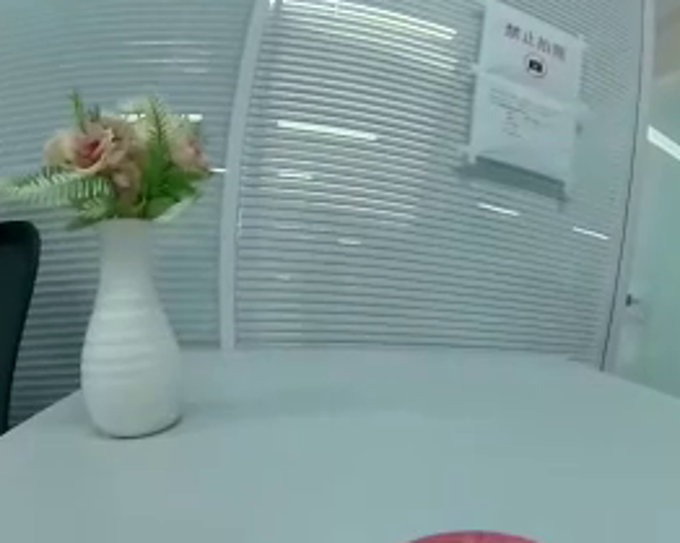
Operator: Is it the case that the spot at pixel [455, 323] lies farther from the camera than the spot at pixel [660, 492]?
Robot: yep
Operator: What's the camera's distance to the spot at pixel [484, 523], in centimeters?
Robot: 19.5 centimeters
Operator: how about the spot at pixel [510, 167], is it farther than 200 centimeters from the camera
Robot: nope
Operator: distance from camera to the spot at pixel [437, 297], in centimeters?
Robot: 100.0 centimeters
